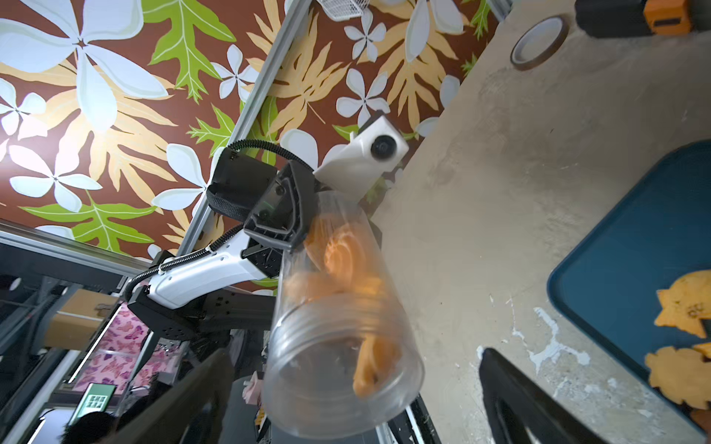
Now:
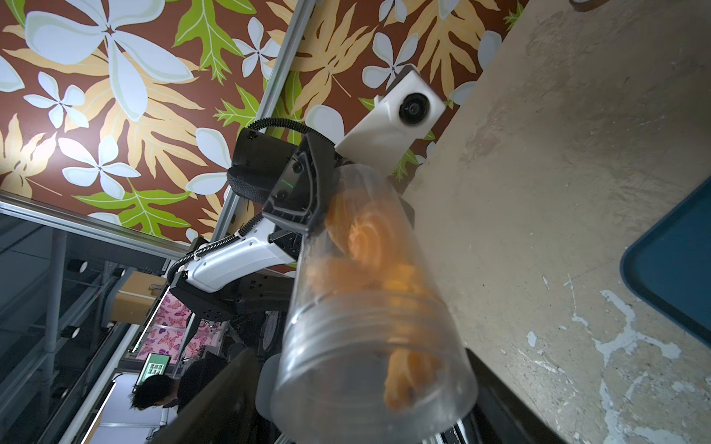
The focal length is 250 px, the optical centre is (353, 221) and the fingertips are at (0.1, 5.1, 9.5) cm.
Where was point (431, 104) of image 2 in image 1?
[397, 145]
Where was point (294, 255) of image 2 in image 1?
[268, 270]
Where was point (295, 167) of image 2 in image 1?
[277, 190]
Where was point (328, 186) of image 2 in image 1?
[309, 209]
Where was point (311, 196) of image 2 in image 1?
[294, 217]
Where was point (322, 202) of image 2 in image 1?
[304, 223]
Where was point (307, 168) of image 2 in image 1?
[290, 192]
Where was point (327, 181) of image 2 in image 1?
[308, 205]
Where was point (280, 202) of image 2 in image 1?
[262, 220]
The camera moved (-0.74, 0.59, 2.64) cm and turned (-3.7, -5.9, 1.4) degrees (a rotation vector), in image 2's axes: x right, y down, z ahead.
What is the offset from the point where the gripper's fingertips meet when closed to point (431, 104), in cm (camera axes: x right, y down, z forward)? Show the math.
Same point in image 1: (397, 145)
Lens distortion: small, but non-square pixels can throw off triangulation
Depth: about 17.3 cm
Right of the camera: about 5.4 cm
Down from the camera: about -7.5 cm
From the fingertips = (right, down, depth) - fingertips = (5.4, -7.5, 17.3) - (0.1, 5.1, 9.5) = (5.3, -12.6, 7.8) cm
If I closed now, would that point be between the fingertips? no
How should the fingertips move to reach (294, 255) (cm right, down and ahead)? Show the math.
Same point in image 1: (268, 270)
Lens distortion: small
Corrected for the turn = (268, 270) rotated by (3.7, 5.9, -1.4) degrees = (298, 254)
Shift in x = 298 - 294 = 4 px, too small to triangulate
Depth: about 32.7 cm
Right of the camera: about -7.7 cm
Down from the camera: about 4.1 cm
From the fingertips = (right, down, depth) - fingertips = (-7.7, 4.1, 32.7) - (0.1, 5.1, 9.5) = (-7.8, -1.0, 23.2) cm
If I closed now, would that point be between the fingertips? no
